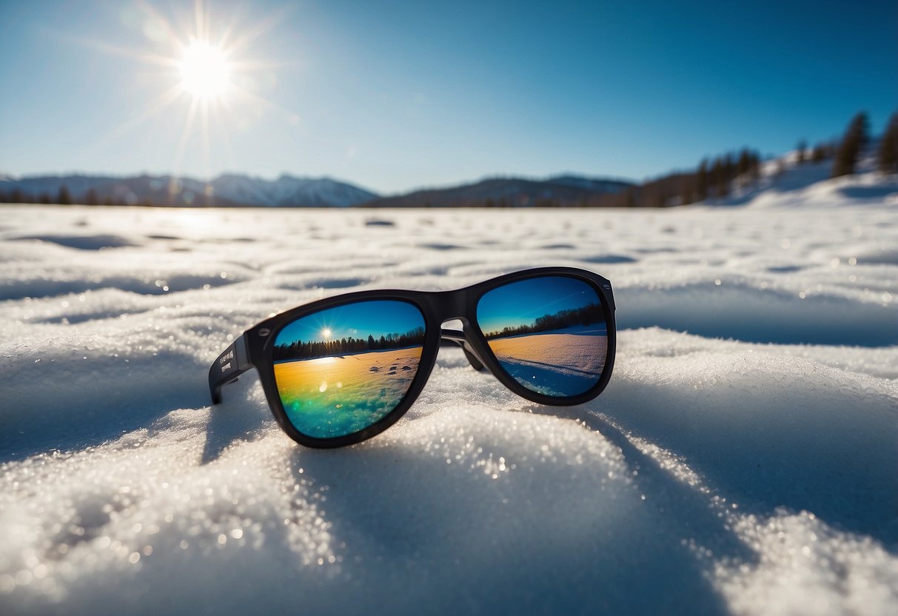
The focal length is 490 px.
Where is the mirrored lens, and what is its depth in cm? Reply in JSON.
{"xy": [348, 365], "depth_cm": 17.9}
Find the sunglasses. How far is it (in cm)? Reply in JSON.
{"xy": [403, 338], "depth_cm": 19.3}
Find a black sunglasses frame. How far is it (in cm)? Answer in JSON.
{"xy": [435, 317], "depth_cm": 19.7}
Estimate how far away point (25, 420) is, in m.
0.179
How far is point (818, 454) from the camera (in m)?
0.158
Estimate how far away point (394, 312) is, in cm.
19.2
